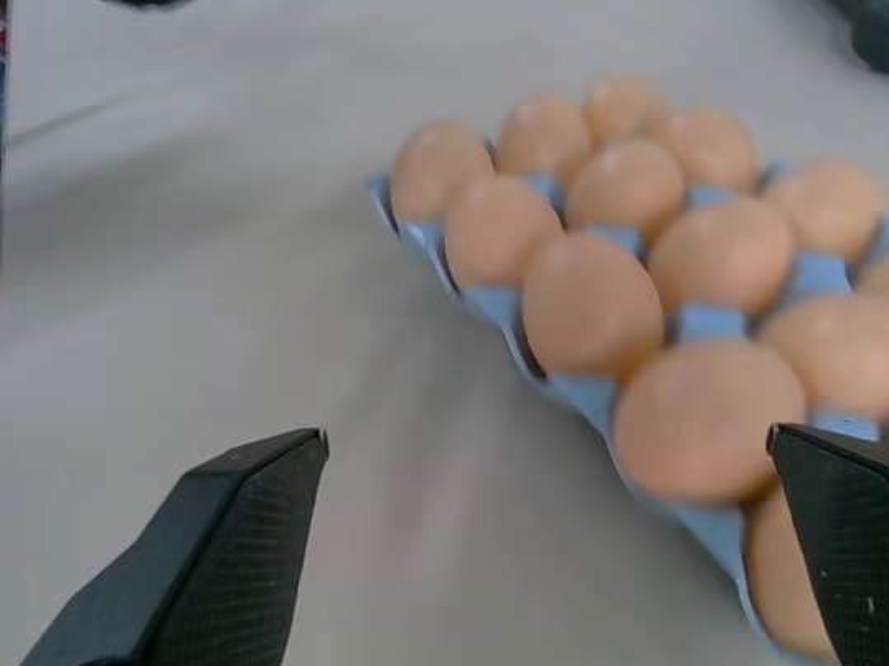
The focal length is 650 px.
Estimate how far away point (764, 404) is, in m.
0.141
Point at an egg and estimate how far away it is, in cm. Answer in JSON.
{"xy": [723, 256], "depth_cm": 18.0}
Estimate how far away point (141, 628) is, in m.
0.056
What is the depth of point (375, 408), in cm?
20.3
